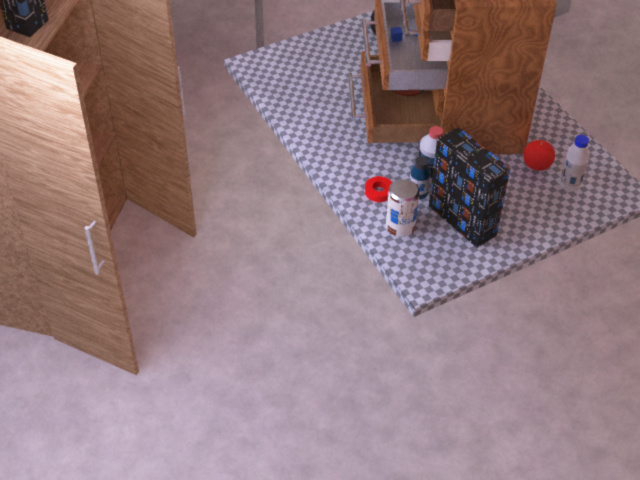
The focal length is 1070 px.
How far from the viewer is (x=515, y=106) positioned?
7.988ft

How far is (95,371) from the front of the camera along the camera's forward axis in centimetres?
294.3

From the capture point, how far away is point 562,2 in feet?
13.077

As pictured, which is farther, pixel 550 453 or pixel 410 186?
pixel 550 453

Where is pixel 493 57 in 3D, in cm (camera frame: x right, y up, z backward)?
(37.7, 39.7, -232.6)

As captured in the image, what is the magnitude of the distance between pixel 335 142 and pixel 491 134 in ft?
1.215

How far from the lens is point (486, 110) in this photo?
244.0cm

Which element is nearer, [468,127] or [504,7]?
[504,7]

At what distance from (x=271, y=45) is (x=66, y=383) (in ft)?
3.510

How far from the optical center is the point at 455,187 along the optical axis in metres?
2.304

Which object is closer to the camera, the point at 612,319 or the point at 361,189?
the point at 361,189

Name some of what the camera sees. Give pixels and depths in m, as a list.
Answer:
- bottle (421, 175): 2.391 m

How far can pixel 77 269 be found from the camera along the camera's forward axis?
2677 millimetres

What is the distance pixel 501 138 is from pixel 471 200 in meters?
0.295

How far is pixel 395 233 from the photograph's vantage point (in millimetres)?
2359

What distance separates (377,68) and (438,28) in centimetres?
42.3

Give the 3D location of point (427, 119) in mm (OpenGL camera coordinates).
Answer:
(261, 293, -2595)

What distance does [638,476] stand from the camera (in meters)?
2.748
